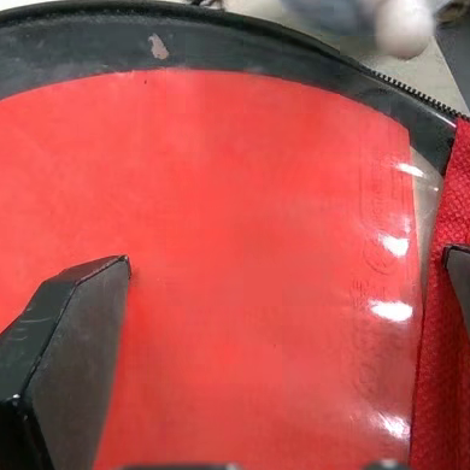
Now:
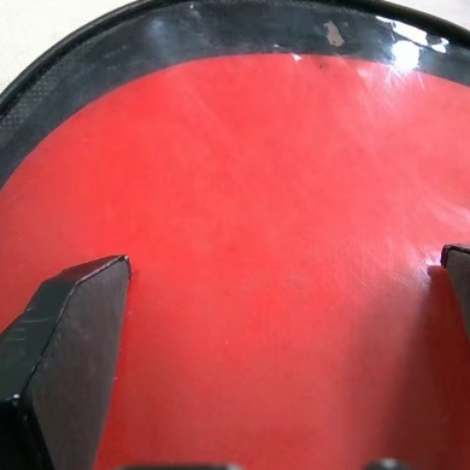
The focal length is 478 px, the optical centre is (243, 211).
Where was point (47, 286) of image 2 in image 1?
on the gripper
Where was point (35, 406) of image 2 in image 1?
on the gripper
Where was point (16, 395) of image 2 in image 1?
on the gripper
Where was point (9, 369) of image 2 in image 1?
on the gripper
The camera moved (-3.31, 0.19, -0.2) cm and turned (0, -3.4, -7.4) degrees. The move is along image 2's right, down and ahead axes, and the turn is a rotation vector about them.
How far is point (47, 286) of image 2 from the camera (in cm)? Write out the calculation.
Same point in image 1: it moves with the camera, so can't triangulate
Depth ≈ 7.7 cm
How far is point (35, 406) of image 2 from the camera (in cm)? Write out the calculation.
Same point in image 1: it moves with the camera, so can't triangulate
Depth ≈ 6.0 cm
